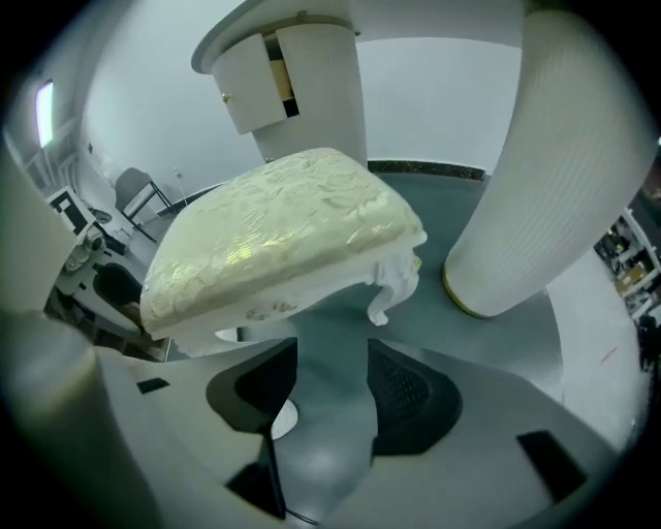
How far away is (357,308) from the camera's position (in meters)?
0.473

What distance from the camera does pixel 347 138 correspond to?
1.210 feet

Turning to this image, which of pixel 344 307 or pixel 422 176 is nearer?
pixel 344 307

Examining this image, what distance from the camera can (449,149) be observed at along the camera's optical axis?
0.688 metres

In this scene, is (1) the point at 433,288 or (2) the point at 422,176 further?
(2) the point at 422,176

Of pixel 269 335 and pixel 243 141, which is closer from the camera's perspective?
pixel 269 335

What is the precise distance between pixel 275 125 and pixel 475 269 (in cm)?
65.0

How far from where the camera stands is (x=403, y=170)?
0.861 meters

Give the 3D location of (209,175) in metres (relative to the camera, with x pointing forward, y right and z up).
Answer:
(1.115, -1.150, 0.824)

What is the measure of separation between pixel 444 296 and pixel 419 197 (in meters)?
0.541

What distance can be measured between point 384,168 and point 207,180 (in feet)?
5.206

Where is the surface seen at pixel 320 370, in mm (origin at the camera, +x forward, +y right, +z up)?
(391, -33, -305)

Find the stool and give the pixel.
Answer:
[278,239]

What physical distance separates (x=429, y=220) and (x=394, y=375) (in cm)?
73.8

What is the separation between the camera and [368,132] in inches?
28.85

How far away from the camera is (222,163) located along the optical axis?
1024 mm

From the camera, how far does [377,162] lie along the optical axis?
852 millimetres

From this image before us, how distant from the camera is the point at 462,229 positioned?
567mm
